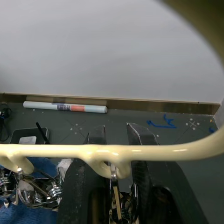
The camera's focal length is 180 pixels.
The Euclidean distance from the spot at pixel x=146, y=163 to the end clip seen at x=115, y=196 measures 1.9 cm.
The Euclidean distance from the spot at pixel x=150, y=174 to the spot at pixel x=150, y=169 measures 0.2 cm.
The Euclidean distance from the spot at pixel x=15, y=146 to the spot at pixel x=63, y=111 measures 118.1 cm.
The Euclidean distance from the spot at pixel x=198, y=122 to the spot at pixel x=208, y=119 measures 6.2 cm.
